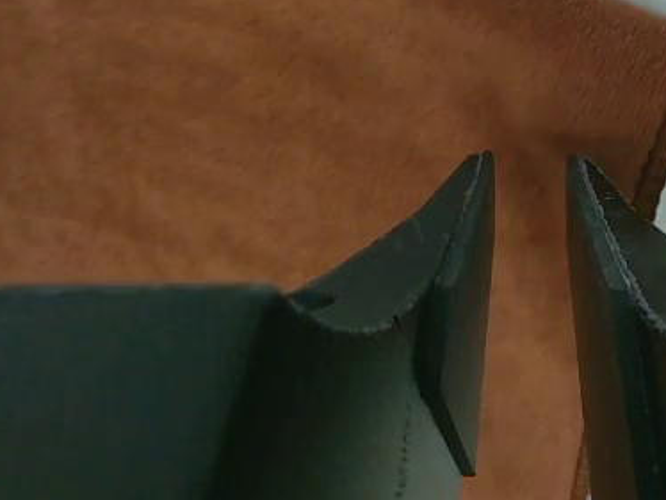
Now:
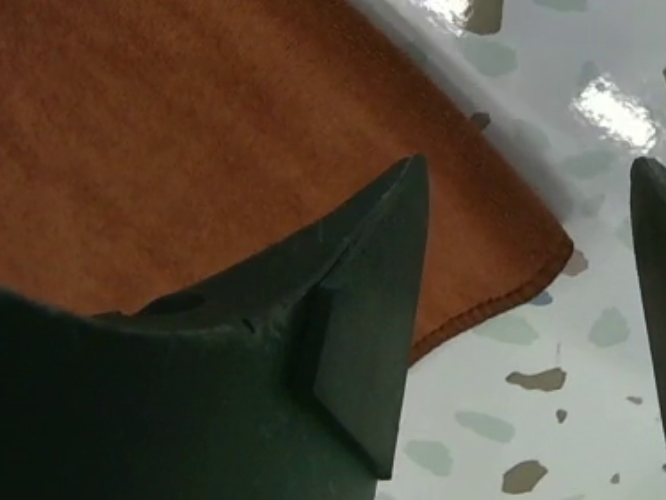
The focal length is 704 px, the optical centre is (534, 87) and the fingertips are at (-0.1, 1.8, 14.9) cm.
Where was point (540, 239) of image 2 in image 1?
[659, 41]
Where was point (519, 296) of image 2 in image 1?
out of view
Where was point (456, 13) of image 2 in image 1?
out of view
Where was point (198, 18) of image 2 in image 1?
[226, 11]
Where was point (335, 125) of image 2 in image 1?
[397, 45]
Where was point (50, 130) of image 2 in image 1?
[182, 206]
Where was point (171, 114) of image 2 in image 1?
[261, 128]
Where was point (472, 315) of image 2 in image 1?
[645, 194]
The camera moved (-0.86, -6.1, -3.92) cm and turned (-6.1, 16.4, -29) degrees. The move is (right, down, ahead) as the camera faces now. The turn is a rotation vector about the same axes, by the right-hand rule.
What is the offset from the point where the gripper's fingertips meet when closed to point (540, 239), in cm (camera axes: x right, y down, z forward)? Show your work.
Match in image 1: (659, 41)
Lens distortion: small
With the camera's turn undone = (659, 41) rotated by (6.1, -16.4, 29) degrees = (490, -15)
Disparity in y = -15 - 239 = -254 px
Pixels from centre = -15 - 87 = -102 px
Depth = (focal length * move down - pixels from centre * move ahead) / disparity = (704 * (-6.1) - (-102) * (-3.92)) / (-254) = (-4294.4 - 399.84) / (-254) = -4694.24 / (-254) = 18.5 cm
Right of the camera = (x - centre x) * depth / focal length = (540 - 534) * 18.5 / 704 = 0.2 cm
Down from the camera = (y - centre y) * depth / focal length = (239 - 87) * 18.5 / 704 = 4.0 cm
Offset = (right, down, depth) - fingertips = (0.2, 4.0, 18.5) - (-0.1, 1.8, 14.9) = (0.3, 2.2, 3.6) cm
Between the fingers? no
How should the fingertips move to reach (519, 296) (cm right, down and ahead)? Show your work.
Match in image 1: out of view, so can't triangulate
Depth ≈ 19.0 cm
Right of the camera = (x - centre x) * depth / focal length = (519 - 534) * 19.0 / 704 = -0.4 cm
Down from the camera = (y - centre y) * depth / focal length = (296 - 87) * 19.0 / 704 = 5.6 cm
Offset = (right, down, depth) - fingertips = (-0.4, 5.6, 19.0) - (-0.1, 1.8, 14.9) = (-0.3, 3.8, 4.1) cm
Between the fingers? no
